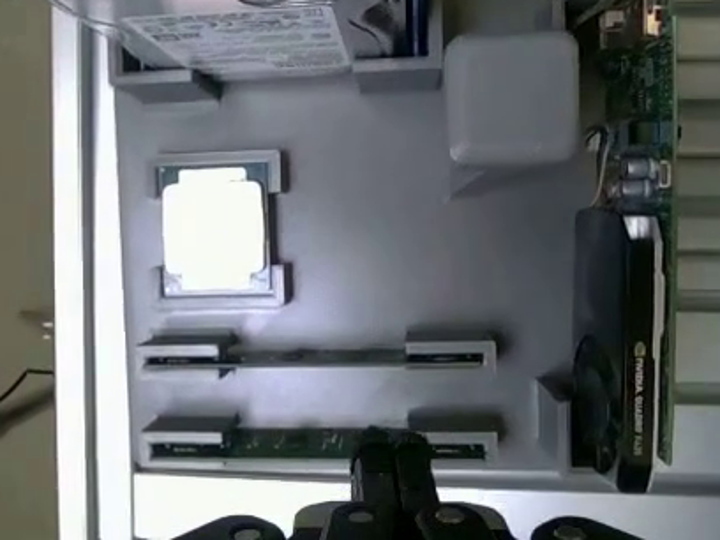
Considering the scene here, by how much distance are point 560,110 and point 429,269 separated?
0.145 metres

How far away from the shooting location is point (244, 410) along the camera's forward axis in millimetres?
301

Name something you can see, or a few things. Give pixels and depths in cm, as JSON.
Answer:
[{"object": "processor", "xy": [210, 232], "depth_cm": 28.3}, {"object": "ram", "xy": [276, 445], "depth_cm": 28.3}]

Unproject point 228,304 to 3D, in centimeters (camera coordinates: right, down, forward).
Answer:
(-5.5, 1.4, 28.7)

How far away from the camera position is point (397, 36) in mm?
237

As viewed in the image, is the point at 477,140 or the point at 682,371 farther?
the point at 682,371

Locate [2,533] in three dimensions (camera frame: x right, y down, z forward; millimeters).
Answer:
(-639, 472, 1211)

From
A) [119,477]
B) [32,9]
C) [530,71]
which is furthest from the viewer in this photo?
[32,9]

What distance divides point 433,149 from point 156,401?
0.162m

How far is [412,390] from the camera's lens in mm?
294

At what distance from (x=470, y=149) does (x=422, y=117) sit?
13.8cm

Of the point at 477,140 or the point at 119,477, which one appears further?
the point at 119,477

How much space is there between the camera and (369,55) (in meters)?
0.253

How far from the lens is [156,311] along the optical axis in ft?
0.982

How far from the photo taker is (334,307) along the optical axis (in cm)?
29.5

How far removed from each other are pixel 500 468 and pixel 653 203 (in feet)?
0.440

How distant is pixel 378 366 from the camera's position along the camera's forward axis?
10.69 inches

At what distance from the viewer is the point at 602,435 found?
236 millimetres
